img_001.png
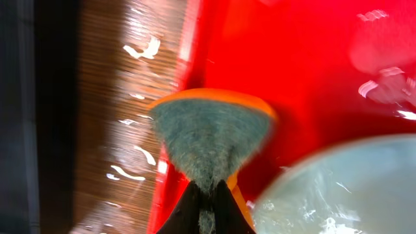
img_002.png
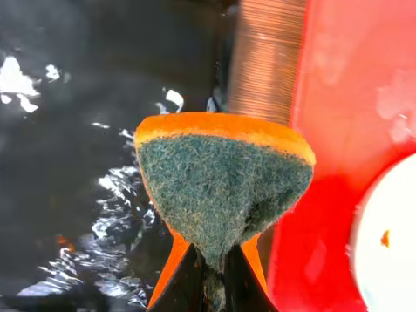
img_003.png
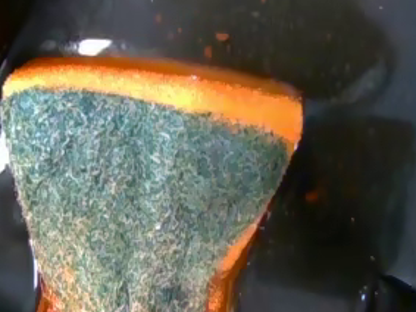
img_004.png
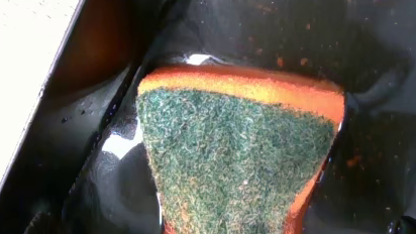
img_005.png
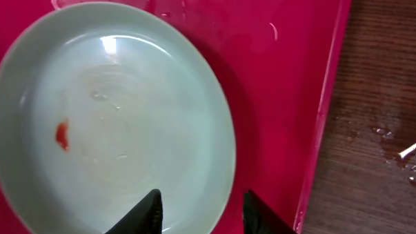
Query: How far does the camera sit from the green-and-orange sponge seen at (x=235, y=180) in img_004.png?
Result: About 93 mm
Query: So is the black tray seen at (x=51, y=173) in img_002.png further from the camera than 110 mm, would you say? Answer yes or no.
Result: Yes
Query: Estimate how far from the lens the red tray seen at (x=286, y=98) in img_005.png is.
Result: About 142 mm
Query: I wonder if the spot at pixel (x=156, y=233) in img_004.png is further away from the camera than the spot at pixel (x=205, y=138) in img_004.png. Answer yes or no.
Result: Yes
